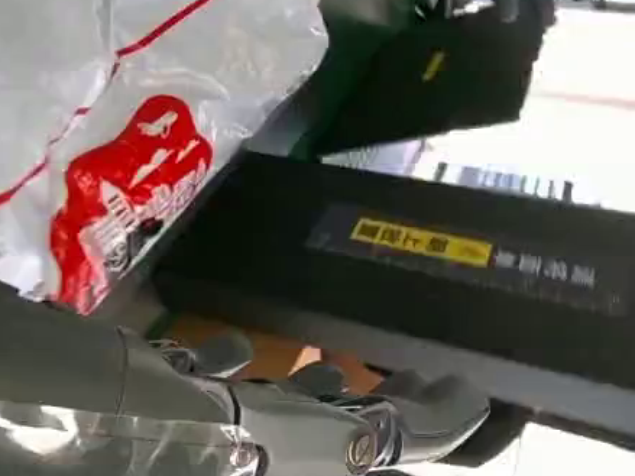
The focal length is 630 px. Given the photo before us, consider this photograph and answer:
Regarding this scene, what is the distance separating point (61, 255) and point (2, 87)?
0.241ft

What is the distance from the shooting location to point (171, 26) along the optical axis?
29.0 cm

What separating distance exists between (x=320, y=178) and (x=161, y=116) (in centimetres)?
22.1

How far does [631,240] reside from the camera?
0.414 m

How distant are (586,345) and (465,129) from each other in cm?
33.2

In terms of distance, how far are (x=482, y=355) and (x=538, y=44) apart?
0.492m

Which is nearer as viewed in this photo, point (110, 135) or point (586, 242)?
point (110, 135)

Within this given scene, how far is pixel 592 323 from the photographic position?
37.3cm

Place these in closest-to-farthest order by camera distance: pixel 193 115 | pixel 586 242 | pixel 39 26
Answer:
pixel 39 26 → pixel 193 115 → pixel 586 242

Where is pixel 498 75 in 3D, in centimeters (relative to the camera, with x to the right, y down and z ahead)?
(20.5, -18.4, 70.0)

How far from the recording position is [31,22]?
0.217m

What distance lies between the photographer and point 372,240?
441 millimetres

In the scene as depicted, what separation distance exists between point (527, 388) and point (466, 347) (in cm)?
4.2

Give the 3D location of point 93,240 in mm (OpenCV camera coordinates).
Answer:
(-96, 1, 269)

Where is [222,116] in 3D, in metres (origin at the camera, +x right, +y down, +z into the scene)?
(-0.049, -0.063, 0.323)

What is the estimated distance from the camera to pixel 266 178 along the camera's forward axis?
19.85 inches

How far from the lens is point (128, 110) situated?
27.6 centimetres

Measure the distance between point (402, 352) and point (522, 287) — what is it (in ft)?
0.286

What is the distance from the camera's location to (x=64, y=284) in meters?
0.261

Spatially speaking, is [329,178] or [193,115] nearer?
[193,115]

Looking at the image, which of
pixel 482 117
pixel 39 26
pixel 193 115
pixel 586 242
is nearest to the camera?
pixel 39 26

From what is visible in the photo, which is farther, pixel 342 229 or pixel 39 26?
pixel 342 229

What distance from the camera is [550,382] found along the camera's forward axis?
1.178ft
